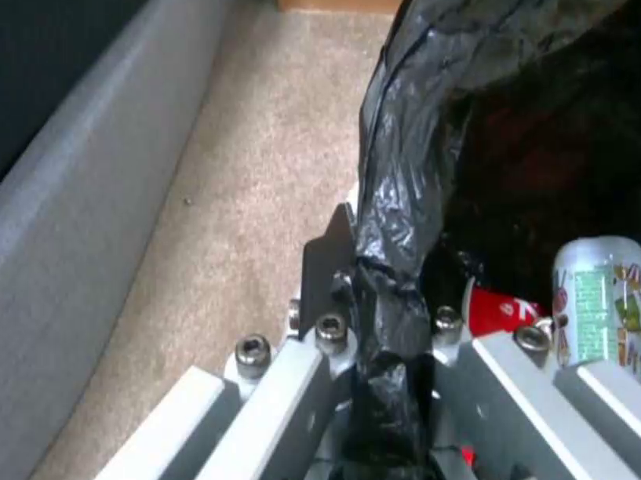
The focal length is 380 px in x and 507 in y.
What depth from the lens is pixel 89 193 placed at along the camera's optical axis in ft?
1.279

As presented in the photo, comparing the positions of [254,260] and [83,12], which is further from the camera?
[254,260]

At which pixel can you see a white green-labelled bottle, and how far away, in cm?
(606,307), 20.8 cm

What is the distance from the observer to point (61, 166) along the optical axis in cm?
35.3

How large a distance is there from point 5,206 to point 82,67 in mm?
138

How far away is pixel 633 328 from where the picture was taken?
0.656 feet

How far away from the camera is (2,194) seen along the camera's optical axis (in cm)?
32.1

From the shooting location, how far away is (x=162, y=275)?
497mm

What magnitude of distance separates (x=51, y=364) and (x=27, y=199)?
0.425ft

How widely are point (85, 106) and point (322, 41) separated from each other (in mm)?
474

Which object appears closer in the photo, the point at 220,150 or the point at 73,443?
the point at 73,443

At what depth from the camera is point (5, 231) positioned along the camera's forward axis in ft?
1.021

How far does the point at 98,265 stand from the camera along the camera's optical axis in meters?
0.419

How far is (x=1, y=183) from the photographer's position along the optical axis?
32.5 cm

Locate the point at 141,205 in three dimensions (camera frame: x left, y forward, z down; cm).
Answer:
(23.5, 49.2, -3.5)

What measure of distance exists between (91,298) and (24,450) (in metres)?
0.124

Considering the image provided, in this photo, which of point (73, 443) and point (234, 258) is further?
point (234, 258)

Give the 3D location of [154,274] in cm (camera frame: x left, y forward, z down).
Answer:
(22.1, 50.0, 3.4)
